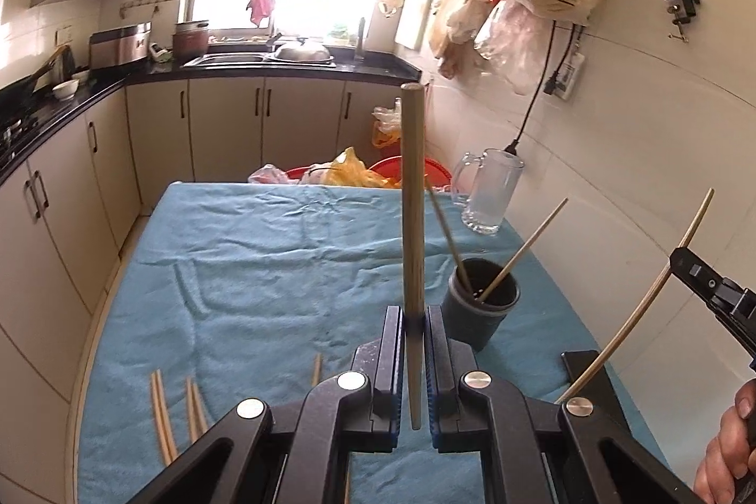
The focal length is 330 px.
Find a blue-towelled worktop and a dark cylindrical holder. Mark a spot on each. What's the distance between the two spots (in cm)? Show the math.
Blue-towelled worktop: pixel (246, 258), depth ≈ 42.6 cm
Dark cylindrical holder: pixel (477, 319), depth ≈ 34.5 cm
Offset in the image plane ≈ 31.5 cm
Depth offset = 42.6 - 34.5 = 8.1 cm
Straight-line distance = √(offset in the image plane² + depth offset²) = √(31.5² + 8.1²) = 32.5 cm
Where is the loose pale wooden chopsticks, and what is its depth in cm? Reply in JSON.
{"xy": [163, 416], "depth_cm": 21.3}
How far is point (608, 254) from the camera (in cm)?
56.1
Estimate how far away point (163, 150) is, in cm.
120.2
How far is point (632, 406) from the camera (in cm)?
34.7
